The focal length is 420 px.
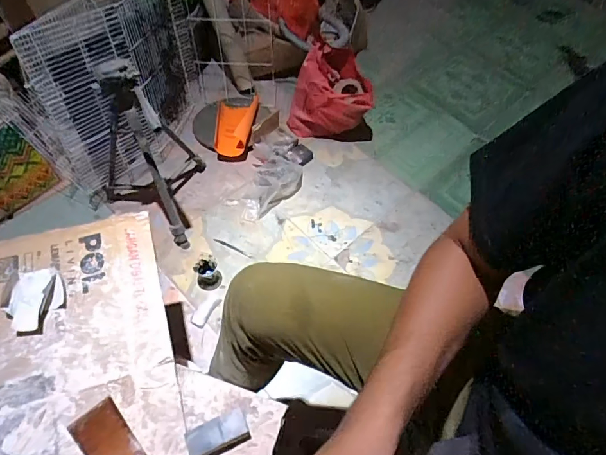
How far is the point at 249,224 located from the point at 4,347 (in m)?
0.747

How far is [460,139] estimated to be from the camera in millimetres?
1474

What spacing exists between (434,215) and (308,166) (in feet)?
1.442

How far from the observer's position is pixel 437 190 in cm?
137.4

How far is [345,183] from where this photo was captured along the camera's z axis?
143.6cm

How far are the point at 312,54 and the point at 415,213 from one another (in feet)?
2.000

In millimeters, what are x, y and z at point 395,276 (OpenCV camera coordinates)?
(277, 147, 1263)

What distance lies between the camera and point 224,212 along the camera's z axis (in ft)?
4.355

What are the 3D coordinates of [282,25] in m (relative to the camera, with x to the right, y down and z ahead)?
(-0.069, -0.687, 1.438)

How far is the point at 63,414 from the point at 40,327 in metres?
0.152

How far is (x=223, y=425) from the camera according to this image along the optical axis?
0.632 m

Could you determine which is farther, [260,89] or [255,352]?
[260,89]

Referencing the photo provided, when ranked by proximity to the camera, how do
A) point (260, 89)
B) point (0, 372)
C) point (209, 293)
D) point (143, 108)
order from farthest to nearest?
point (260, 89) > point (209, 293) > point (143, 108) > point (0, 372)

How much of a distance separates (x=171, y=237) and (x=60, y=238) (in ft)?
1.624

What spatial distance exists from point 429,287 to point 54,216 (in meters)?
1.349

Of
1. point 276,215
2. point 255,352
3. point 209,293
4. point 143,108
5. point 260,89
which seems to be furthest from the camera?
point 260,89

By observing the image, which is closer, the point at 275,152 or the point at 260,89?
the point at 275,152

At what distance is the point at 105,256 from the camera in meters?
0.780

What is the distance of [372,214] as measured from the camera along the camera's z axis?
1371 mm

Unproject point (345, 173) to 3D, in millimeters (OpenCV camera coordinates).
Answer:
(145, -188, 1462)

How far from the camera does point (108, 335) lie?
0.709m

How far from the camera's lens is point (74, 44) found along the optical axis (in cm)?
102.8

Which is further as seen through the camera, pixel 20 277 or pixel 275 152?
pixel 275 152
